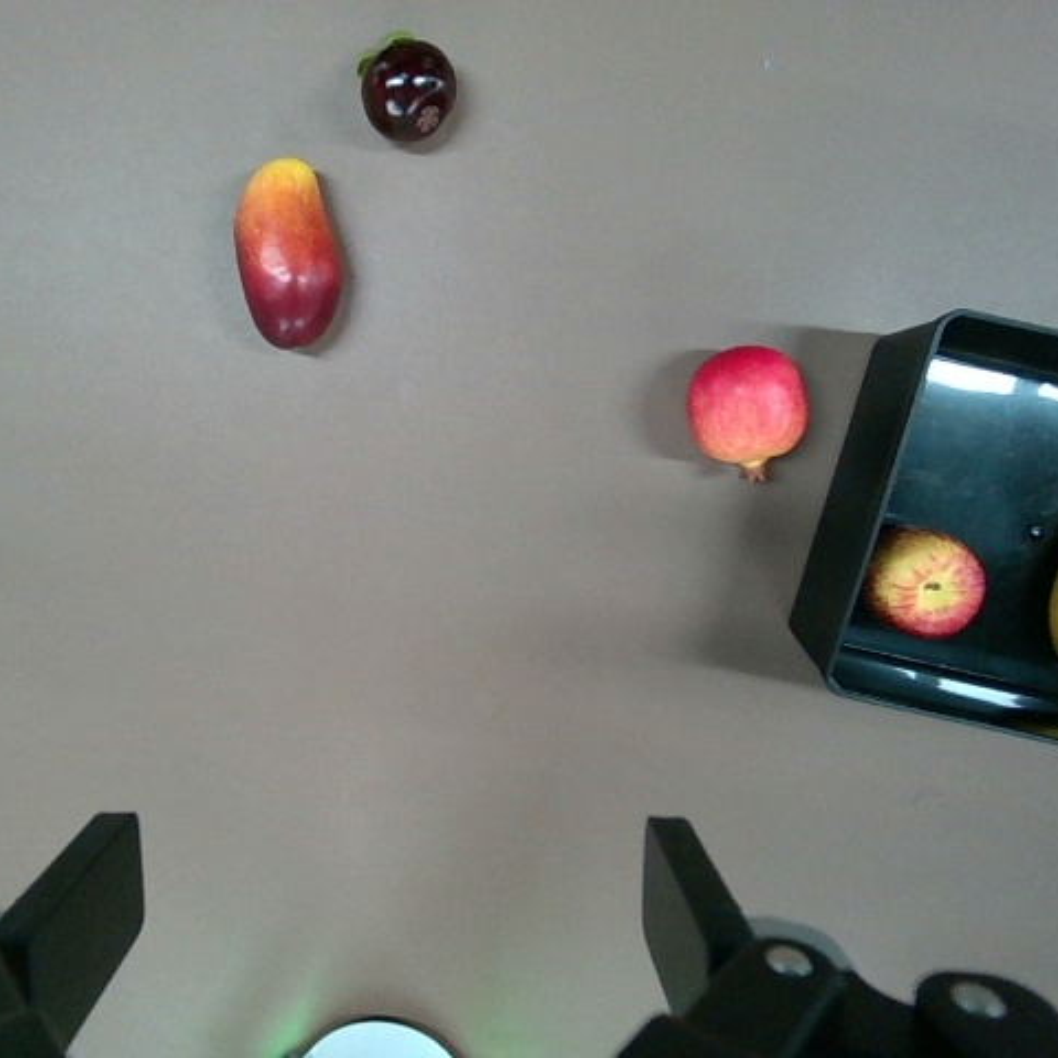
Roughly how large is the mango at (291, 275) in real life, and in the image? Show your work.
Actual size ≈ 11.8 cm
Edge pixels: (264, 164), (309, 344)
Size in pixels = √((309 − 264)² + (344 − 164)²) = 186 px
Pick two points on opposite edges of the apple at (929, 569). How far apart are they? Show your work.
Actual size ≈ 6.8 cm
Edge pixels: (911, 632), (940, 533)
Size in pixels = √((940 − 911)² + (632 − 533)²) = 103 px
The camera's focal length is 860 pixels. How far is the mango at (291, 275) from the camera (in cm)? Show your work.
Depth = focal length × actual size ÷ size in pixels = 860 × 11.8 ÷ 186 = 54.6 cm
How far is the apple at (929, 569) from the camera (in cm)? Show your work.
Depth = focal length × actual size ÷ size in pixels = 860 × 6.8 ÷ 103 = 56.8 cm
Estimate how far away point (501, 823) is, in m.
0.671
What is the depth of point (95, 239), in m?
0.604
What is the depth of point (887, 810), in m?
0.652
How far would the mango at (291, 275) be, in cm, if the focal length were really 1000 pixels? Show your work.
Depth = focal length × actual size ÷ size in pixels = 1000 × 11.8 ÷ 186 = 63.4 cm
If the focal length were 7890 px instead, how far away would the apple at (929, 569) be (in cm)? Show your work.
Depth = focal length × actual size ÷ size in pixels = 7890 × 6.8 ÷ 103 = 520.9 cm
